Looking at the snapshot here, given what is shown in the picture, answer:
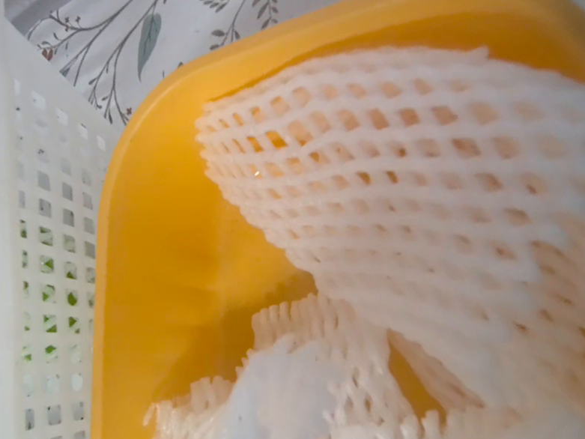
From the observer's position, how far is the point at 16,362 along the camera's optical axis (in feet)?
0.470

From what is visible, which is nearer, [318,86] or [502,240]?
[502,240]

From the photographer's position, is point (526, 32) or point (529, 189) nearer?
point (529, 189)

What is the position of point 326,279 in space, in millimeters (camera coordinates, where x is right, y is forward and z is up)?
(10, 159, -18)

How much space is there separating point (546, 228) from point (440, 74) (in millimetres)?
43

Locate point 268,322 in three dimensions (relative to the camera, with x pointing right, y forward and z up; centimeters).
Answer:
(-1.0, 19.9, -3.9)

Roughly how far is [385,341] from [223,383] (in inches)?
2.93

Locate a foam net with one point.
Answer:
(270, 412)

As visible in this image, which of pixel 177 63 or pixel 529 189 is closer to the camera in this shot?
pixel 529 189

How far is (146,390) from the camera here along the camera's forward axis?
18.6 cm

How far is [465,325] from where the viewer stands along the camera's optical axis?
115 millimetres

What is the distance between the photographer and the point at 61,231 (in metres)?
0.177

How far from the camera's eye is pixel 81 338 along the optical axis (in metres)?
0.175

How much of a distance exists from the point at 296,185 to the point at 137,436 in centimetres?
10.7

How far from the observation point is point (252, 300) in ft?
0.715

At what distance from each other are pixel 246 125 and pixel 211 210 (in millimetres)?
59

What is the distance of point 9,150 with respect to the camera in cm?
16.5

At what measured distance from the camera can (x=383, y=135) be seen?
5.28 inches
